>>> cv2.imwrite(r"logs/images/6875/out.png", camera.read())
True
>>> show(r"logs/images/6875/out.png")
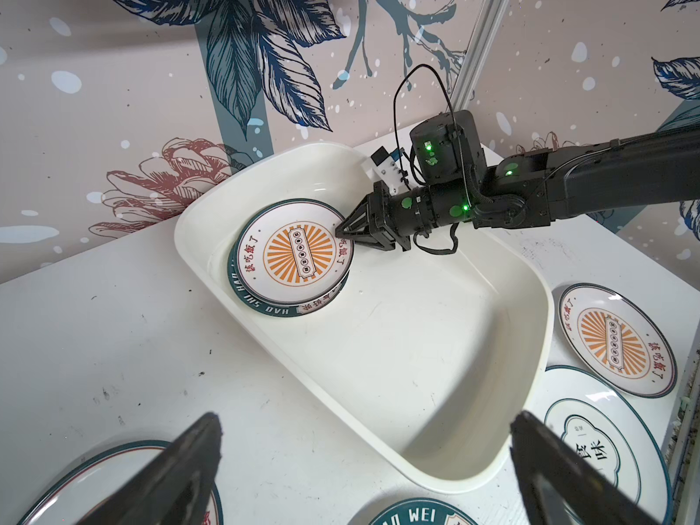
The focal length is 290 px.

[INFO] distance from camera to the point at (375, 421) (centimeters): 35.7
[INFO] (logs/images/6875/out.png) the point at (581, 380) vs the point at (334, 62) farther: point at (334, 62)
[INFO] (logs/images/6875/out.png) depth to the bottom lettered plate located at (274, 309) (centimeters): 40.8
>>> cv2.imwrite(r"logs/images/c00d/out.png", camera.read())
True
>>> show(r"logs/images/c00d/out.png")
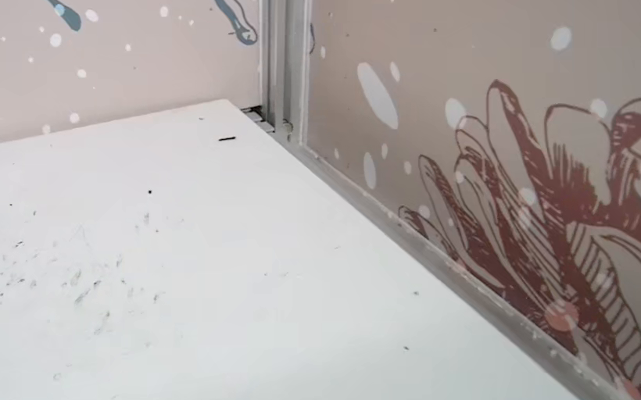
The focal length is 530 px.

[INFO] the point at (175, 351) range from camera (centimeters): 25.3
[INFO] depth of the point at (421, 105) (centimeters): 40.8
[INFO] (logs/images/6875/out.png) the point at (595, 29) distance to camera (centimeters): 53.9
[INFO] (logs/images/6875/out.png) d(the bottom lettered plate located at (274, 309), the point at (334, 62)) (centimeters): 43.0
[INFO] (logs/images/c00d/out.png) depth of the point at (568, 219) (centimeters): 32.5
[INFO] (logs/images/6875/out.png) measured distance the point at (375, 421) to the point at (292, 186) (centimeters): 37.5
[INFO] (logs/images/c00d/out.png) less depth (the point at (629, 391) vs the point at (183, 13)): point at (629, 391)
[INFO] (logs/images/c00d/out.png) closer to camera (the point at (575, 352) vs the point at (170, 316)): point at (170, 316)
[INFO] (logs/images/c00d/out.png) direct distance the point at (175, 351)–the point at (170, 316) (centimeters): 2.5
